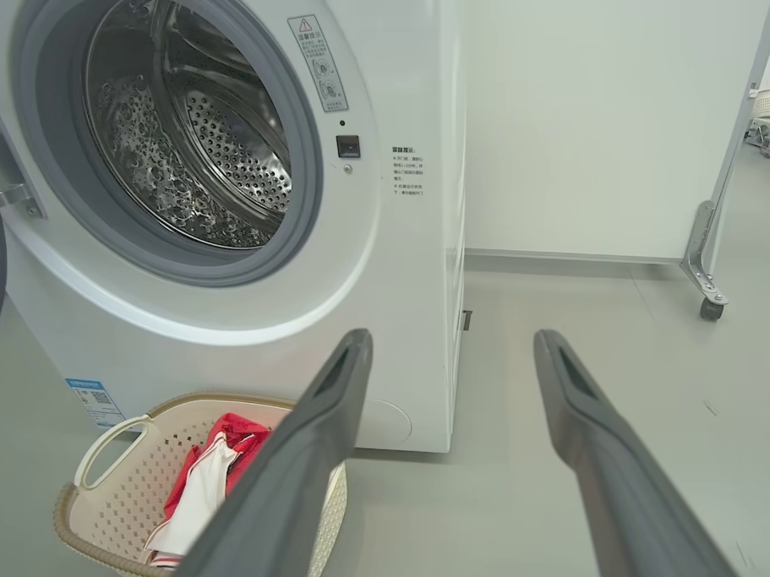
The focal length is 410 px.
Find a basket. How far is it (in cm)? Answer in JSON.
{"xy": [108, 509], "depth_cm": 47.6}
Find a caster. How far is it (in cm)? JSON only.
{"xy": [709, 309], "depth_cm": 94.9}
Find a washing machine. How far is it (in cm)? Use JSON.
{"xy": [179, 161], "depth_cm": 66.9}
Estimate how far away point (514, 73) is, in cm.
88.8
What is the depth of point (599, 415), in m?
0.09
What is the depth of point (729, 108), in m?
0.88
